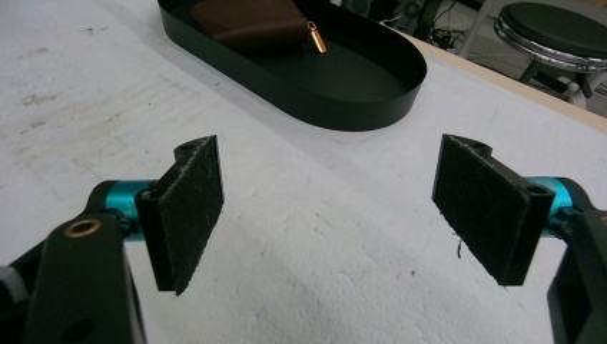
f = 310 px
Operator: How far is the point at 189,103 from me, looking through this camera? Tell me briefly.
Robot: Looking through the camera, the point at 189,103 is about 10.0 inches away.
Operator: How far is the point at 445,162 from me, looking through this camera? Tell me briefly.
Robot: Looking through the camera, the point at 445,162 is about 4.3 inches away.
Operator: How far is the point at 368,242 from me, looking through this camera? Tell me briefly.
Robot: Looking through the camera, the point at 368,242 is about 7.4 inches away.
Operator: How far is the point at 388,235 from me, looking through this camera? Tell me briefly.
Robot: Looking through the camera, the point at 388,235 is about 7.6 inches away.
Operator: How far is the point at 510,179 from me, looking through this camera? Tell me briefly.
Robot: Looking through the camera, the point at 510,179 is about 3.1 inches away.
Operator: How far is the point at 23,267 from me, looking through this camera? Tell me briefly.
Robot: Looking through the camera, the point at 23,267 is about 2.4 inches away.
